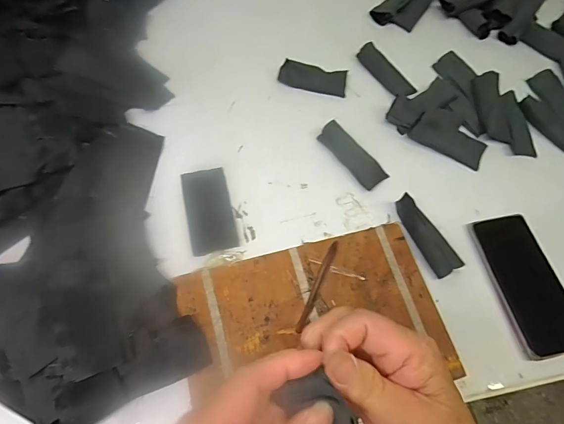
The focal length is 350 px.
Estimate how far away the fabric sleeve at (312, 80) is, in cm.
52.2
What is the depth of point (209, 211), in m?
0.432
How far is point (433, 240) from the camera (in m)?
0.405
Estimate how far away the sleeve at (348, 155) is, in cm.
47.4
